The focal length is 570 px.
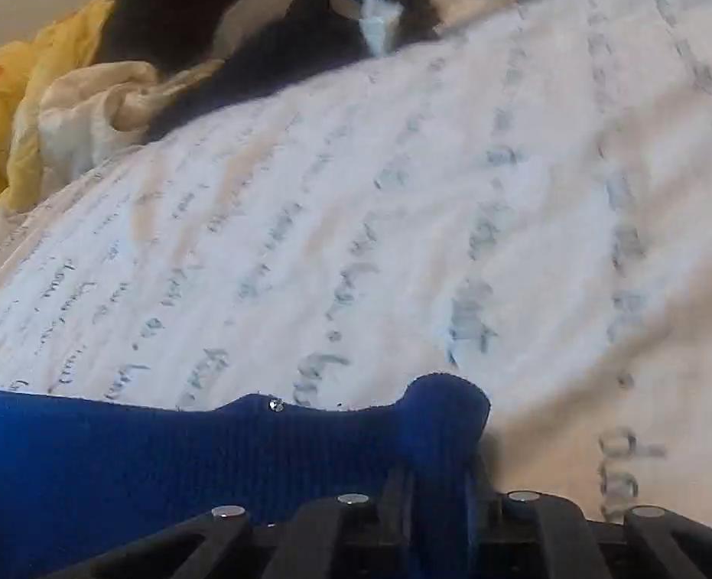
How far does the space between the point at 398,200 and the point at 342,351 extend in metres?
0.112

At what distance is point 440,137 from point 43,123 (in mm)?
717

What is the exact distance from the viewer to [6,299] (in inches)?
20.74

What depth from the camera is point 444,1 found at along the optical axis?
2.130 feet

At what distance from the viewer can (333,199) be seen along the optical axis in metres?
0.357

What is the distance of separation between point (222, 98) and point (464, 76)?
0.378 m

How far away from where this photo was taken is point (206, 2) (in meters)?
0.905

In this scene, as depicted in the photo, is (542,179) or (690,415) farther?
(542,179)

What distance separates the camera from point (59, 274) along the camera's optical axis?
1.635 ft

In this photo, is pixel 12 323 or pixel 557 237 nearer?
pixel 557 237

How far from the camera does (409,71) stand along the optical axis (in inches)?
19.35

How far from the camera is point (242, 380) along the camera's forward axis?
261 mm

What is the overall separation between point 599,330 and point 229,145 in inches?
16.88

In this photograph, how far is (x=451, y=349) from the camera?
0.721 feet

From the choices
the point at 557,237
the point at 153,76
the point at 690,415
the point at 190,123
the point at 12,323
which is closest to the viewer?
the point at 690,415

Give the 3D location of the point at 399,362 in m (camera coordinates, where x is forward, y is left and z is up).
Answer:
(0.227, -0.017, -0.029)

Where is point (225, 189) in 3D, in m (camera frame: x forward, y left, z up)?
(0.451, 0.107, 0.081)
